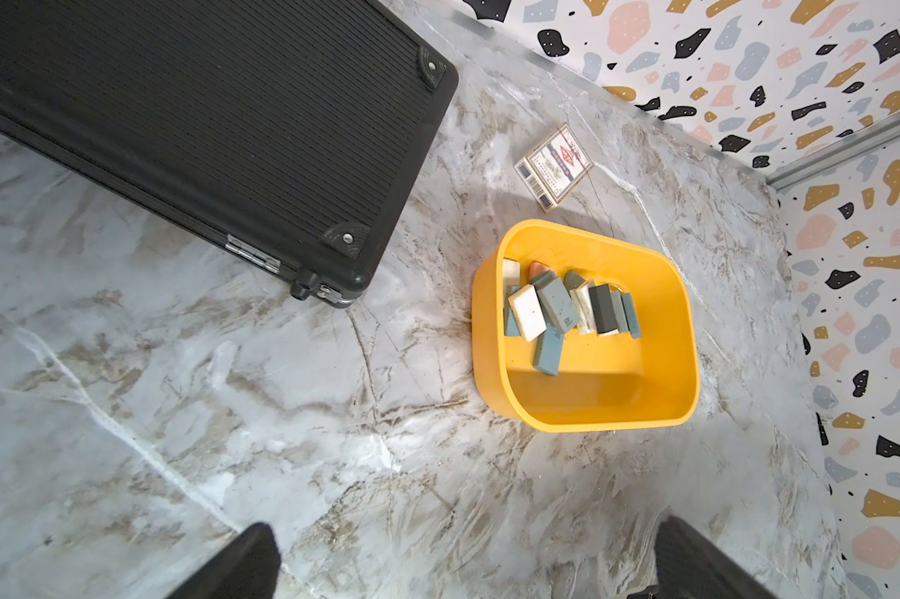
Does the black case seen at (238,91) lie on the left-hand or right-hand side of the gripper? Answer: left
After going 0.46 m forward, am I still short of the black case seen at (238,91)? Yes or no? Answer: no
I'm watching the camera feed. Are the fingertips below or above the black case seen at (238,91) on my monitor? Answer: below
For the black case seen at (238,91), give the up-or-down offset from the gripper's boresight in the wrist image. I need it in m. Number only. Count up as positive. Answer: +0.099
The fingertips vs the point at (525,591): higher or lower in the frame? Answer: higher
